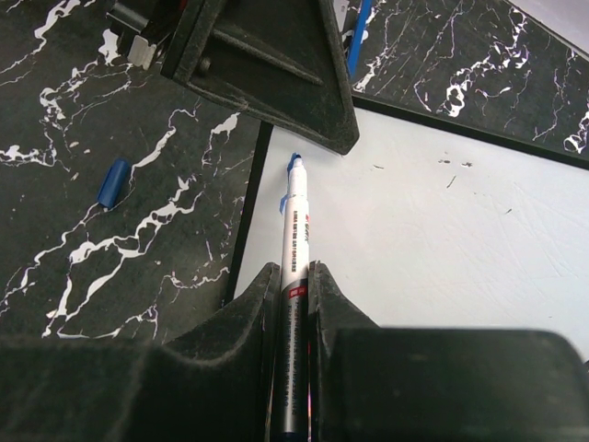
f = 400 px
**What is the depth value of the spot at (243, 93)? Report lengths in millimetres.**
162 mm

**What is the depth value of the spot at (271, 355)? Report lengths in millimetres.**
110 mm

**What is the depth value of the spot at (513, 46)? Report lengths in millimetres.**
473 mm

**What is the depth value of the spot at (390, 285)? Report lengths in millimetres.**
258 mm

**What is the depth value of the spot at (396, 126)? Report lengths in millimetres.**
185 mm

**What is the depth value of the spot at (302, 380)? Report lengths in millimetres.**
109 mm

